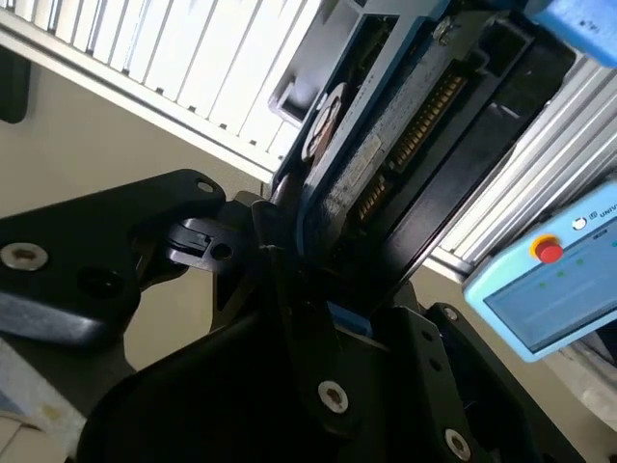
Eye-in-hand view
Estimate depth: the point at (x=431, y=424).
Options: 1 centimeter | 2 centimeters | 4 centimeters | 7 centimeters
7 centimeters
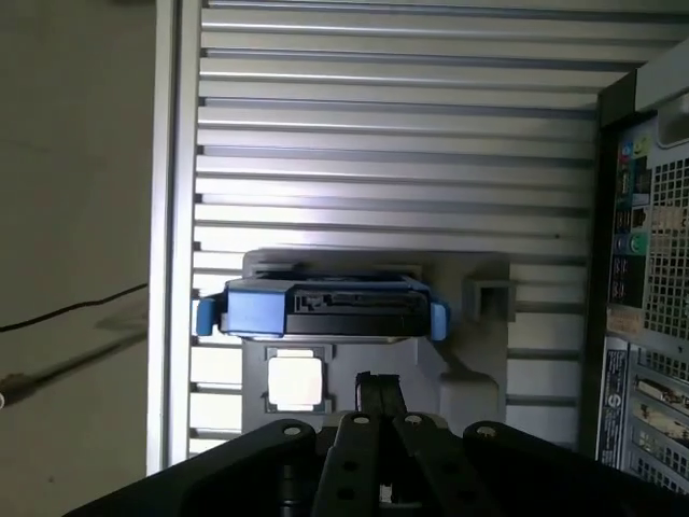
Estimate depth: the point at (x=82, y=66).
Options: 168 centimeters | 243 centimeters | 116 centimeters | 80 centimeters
116 centimeters
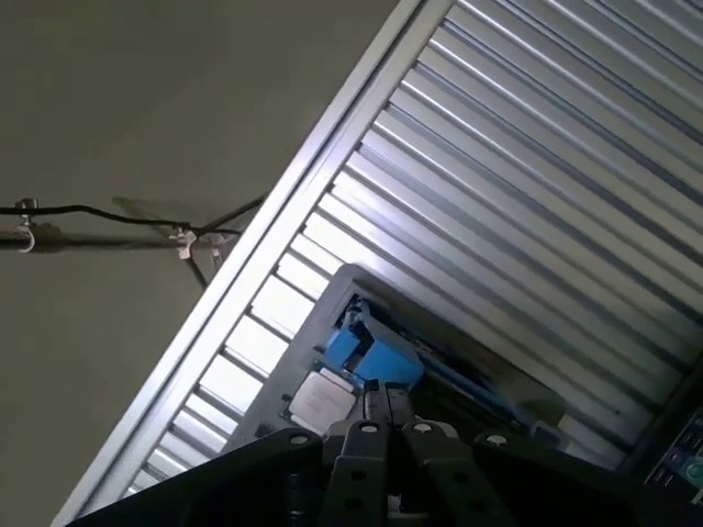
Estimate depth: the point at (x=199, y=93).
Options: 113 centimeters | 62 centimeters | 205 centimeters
113 centimeters
